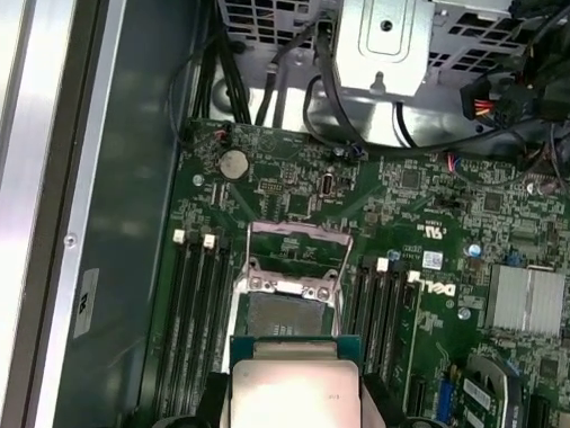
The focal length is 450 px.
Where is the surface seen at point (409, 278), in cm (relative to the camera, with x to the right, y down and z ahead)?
(8.0, 4.2, 29.3)

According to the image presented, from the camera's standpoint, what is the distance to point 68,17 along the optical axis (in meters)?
0.34

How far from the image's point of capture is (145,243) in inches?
10.73

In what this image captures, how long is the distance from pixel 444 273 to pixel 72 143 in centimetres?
24.9

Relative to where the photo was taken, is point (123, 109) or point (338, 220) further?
point (338, 220)

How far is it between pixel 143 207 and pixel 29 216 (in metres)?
0.14

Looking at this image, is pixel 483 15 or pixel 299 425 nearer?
pixel 299 425

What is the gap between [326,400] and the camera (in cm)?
14.6

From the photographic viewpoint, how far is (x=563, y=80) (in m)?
0.24

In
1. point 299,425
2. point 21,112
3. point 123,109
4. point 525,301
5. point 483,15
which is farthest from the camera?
point 21,112

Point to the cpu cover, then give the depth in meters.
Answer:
[297,228], 0.255 meters

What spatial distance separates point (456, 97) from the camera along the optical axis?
0.33m

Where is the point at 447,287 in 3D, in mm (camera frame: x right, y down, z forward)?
(111, 50, 310)

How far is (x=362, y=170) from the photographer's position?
0.31 metres

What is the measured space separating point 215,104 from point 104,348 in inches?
7.38

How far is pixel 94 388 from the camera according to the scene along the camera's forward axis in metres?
0.23

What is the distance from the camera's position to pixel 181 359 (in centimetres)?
30.7

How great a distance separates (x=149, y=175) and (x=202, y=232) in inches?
2.66
